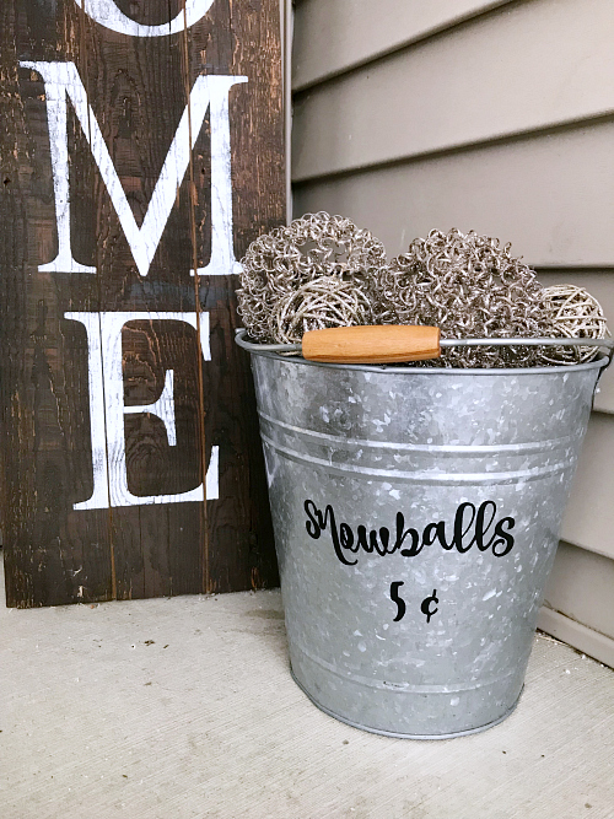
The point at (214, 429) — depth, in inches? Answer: 39.0 in or so.
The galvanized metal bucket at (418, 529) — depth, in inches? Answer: 28.8 in or so.
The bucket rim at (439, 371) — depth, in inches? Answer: 27.2 in or so.
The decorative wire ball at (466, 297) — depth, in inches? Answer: 28.7 in or so.
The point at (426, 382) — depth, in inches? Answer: 27.5 in or so.
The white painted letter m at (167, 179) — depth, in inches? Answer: 36.9 in or so.
